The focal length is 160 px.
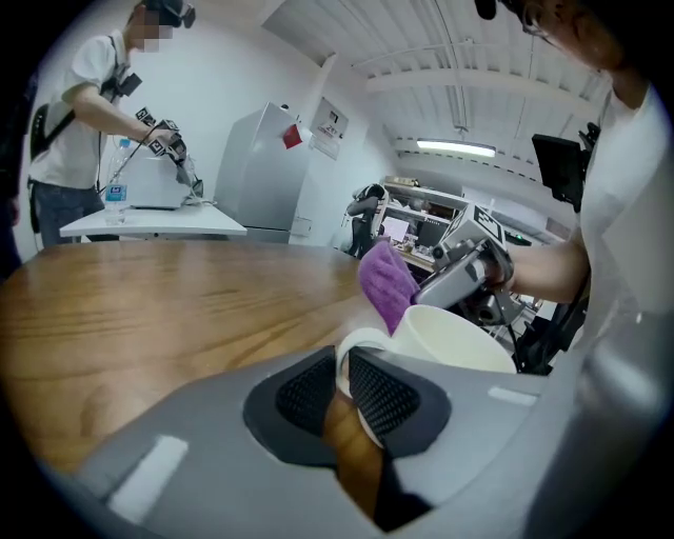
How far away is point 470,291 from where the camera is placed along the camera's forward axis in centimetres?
13.4

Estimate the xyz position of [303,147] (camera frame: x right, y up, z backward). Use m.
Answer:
(-0.306, 1.012, -1.125)

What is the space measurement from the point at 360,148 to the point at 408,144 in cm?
172.9

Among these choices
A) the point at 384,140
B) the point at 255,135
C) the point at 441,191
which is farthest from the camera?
the point at 441,191

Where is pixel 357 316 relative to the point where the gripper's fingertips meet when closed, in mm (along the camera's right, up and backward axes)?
(22, -29, -157)

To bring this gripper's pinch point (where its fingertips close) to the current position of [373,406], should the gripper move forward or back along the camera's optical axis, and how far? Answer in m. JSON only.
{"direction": "back", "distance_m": 0.037}

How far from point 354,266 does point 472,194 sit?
153.16 inches

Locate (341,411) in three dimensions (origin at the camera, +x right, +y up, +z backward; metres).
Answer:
(0.001, -0.123, -0.110)

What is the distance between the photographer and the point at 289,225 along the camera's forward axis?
1.389 meters

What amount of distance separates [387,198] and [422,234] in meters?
1.395

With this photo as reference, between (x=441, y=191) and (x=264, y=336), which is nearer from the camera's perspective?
(x=264, y=336)

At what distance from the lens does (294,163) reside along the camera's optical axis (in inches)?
44.52

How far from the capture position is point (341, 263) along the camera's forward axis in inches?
22.24

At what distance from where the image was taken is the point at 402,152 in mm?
3300

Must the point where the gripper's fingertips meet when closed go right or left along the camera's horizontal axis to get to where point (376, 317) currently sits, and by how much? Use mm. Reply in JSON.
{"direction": "right", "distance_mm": 58}

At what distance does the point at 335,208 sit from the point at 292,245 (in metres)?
1.850

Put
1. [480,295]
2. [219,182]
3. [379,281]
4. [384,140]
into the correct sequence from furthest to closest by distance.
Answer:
1. [384,140]
2. [219,182]
3. [480,295]
4. [379,281]

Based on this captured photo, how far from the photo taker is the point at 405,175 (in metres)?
3.390

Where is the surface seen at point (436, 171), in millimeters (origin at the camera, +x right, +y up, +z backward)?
(2184, 2226, -2959)

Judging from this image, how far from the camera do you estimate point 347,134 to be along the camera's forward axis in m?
1.786

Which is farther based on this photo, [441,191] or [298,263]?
[441,191]

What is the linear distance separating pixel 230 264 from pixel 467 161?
4.417 m

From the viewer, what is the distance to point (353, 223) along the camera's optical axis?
2.406 metres

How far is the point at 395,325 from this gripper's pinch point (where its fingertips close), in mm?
52

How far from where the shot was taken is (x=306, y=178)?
5.559 feet

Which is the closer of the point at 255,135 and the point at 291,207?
the point at 255,135

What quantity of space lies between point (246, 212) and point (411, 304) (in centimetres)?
120.2
